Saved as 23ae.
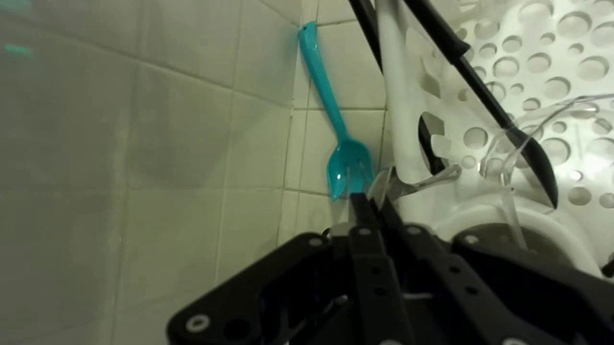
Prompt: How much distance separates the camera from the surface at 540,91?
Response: 34.1 cm

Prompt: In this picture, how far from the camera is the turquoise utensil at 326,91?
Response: 44.1 cm

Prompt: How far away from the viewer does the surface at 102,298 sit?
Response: 29.8 cm

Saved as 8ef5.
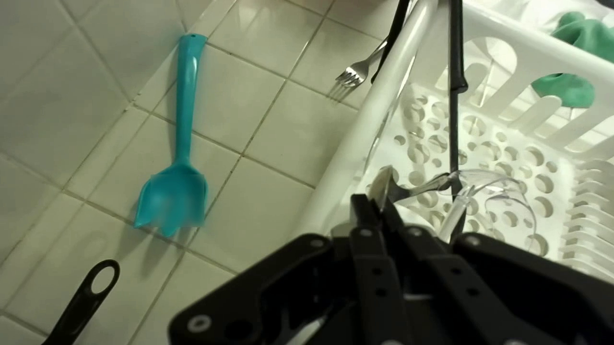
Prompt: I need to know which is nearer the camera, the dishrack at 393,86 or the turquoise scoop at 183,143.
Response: the dishrack

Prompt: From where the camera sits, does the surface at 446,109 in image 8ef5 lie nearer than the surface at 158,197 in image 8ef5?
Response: no

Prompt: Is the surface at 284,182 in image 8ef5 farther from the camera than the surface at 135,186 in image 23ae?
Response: yes

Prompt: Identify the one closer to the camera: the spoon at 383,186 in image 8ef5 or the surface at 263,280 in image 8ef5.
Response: the surface at 263,280 in image 8ef5

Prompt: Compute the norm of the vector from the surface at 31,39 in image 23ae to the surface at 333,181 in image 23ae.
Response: 30.4 cm

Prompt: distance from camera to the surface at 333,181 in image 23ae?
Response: 42.7 cm

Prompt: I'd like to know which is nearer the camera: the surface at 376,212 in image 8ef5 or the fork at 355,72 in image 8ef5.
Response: the surface at 376,212 in image 8ef5

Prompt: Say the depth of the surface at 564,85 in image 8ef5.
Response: 44.6 cm

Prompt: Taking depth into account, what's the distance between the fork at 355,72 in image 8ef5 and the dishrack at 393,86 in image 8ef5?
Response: 13.9 cm

